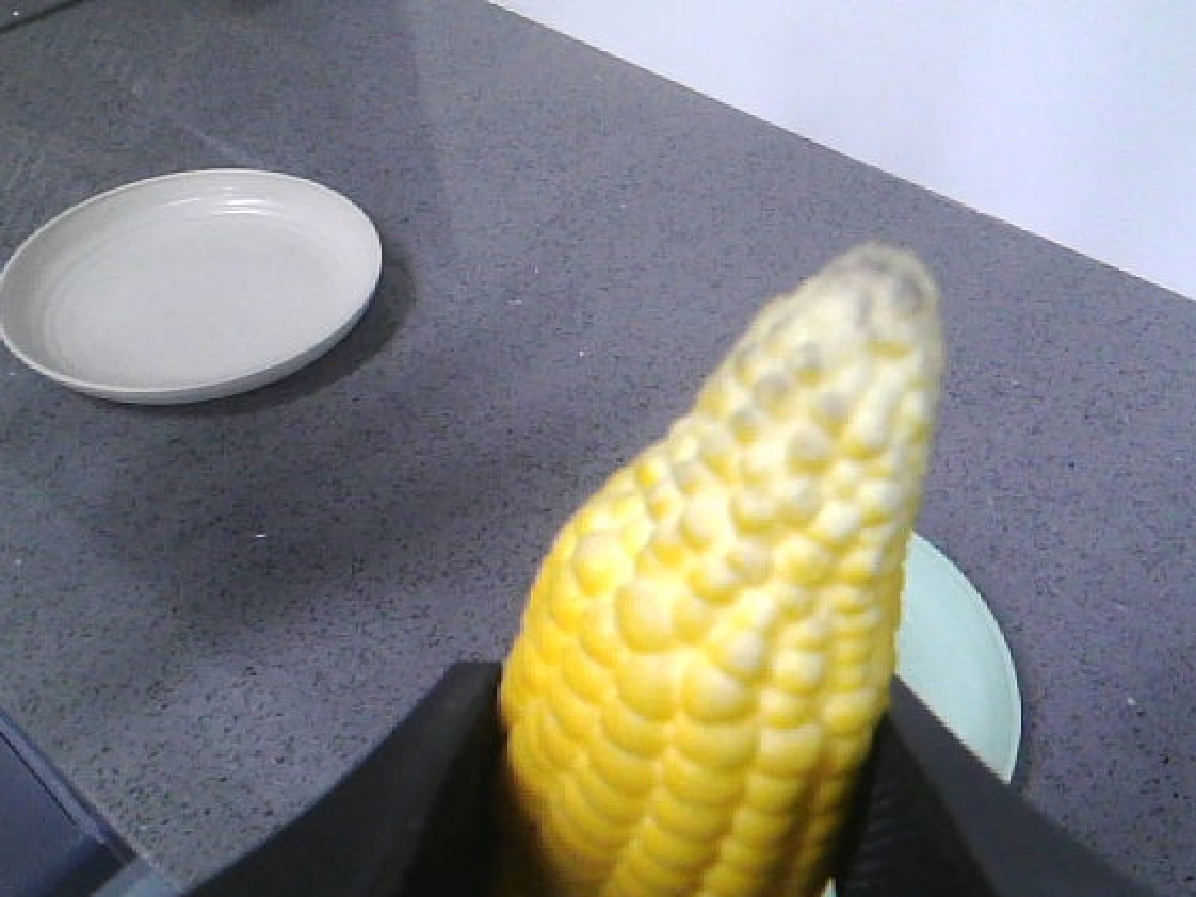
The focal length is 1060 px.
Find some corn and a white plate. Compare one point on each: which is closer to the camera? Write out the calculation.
Corn: pixel (702, 661), depth ≈ 9.3 cm
White plate: pixel (195, 286), depth ≈ 60.0 cm
Comparison: 9.3 < 60.0
Closer: corn
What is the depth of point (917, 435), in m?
0.091
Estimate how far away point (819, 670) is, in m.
0.095
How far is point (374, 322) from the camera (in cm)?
59.4
